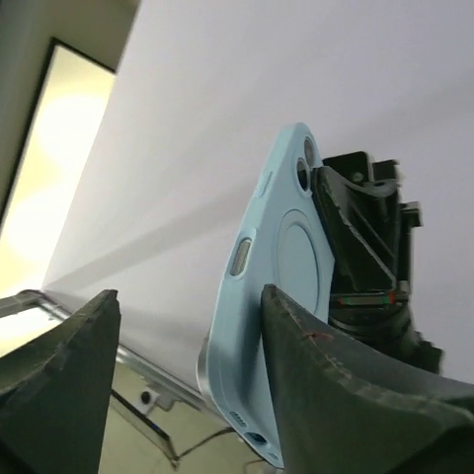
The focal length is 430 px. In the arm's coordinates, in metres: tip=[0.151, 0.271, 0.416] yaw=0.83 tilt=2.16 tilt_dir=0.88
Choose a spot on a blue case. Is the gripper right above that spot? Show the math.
Blue case: at (279, 256)
Going straight down, the gripper lands at: (228, 312)
Error right in the image ~ 0.044 m
Error up in the image ~ 0.019 m
Image right, in the arm's axes = (cos(yaw), sin(yaw)) = (cos(0.83), sin(0.83)) = (0.675, 0.738)
Image up, in the arm's axes = (-sin(yaw), cos(yaw)) = (-0.738, 0.675)
Move = error right * image right + error up * image up = 0.044 * (0.675, 0.738) + 0.019 * (-0.738, 0.675) = (0.016, 0.045) m
New position = tip + move = (0.151, 0.271) + (0.016, 0.045) = (0.167, 0.316) m
Length of the move = sqrt(0.016**2 + 0.045**2) = 0.048 m
Lined up (within 0.02 m)? 0.048 >= 0.02, so no
